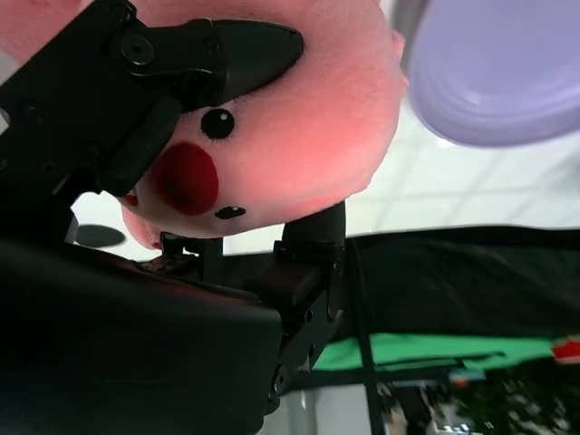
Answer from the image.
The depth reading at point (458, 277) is 0.73 m.
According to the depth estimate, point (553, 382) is 3.82 m from the camera.
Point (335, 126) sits 0.10 m from the camera.
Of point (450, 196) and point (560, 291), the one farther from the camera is point (560, 291).
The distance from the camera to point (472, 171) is 0.35 m.
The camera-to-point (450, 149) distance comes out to 0.31 m.
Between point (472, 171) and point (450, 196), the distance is 0.05 m.
